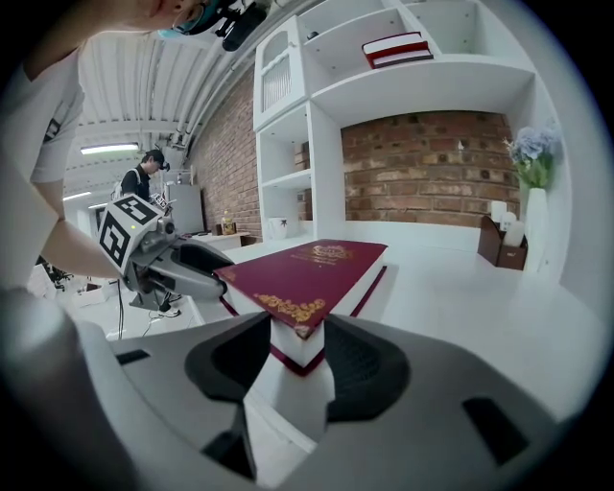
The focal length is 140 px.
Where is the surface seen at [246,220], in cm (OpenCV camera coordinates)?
(-50.6, -23.7, 130.7)

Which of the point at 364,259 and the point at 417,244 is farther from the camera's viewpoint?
the point at 417,244

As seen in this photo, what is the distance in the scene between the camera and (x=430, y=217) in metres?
0.445

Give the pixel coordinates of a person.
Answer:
(145,177)

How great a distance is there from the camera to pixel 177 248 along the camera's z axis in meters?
0.185

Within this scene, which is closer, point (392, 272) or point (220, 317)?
point (220, 317)

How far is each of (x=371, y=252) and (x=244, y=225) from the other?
1.343 metres

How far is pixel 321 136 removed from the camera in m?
0.419

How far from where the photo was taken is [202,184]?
6.681ft

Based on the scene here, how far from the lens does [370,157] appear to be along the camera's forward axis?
1.771ft

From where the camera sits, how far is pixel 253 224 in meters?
1.240

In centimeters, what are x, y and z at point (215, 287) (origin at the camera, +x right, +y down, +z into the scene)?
(-10.6, 5.3, 16.3)

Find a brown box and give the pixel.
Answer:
(499, 240)

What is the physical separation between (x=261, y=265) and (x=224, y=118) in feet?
6.792

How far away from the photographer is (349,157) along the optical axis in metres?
0.598

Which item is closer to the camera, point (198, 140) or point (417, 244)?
point (417, 244)

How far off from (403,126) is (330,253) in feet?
2.154

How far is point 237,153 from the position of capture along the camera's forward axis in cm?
121.5

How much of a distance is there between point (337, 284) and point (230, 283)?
11.6 centimetres
